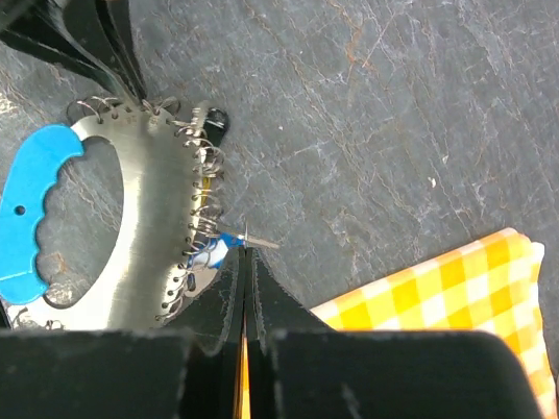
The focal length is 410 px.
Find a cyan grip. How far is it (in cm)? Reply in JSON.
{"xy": [46, 151], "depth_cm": 25.8}
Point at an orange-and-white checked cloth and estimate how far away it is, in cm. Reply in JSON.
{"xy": [479, 287], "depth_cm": 37.5}
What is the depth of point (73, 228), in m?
0.268
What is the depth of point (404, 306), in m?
0.347
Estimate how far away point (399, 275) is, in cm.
34.7
